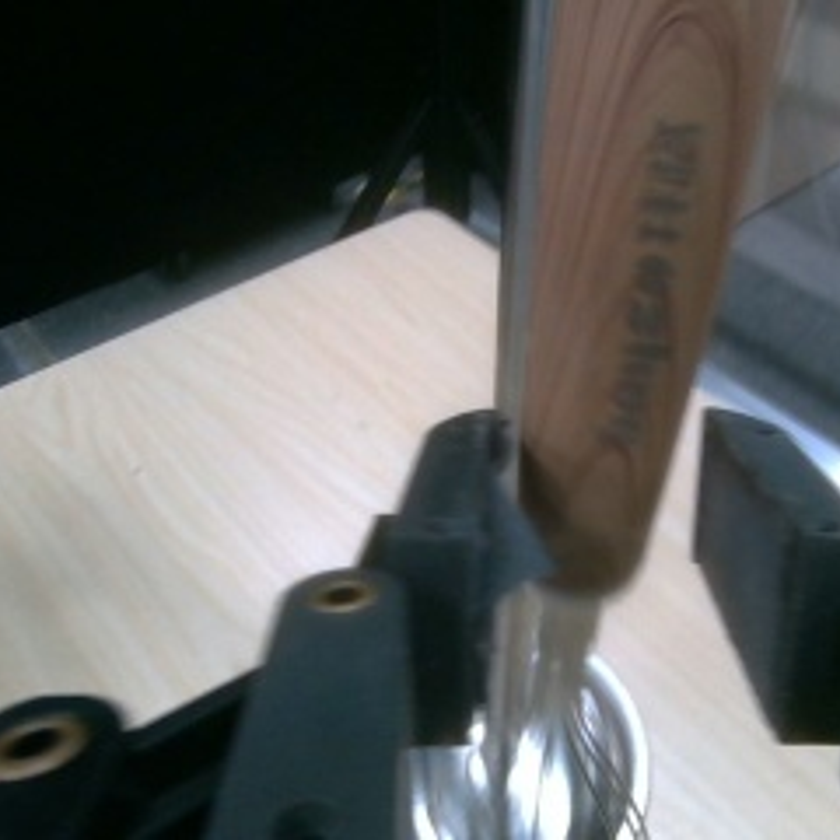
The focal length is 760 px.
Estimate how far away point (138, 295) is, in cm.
144.8
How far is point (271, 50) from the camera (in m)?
1.25
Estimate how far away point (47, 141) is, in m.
1.06
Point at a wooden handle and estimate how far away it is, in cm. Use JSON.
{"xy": [659, 71], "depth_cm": 7.8}
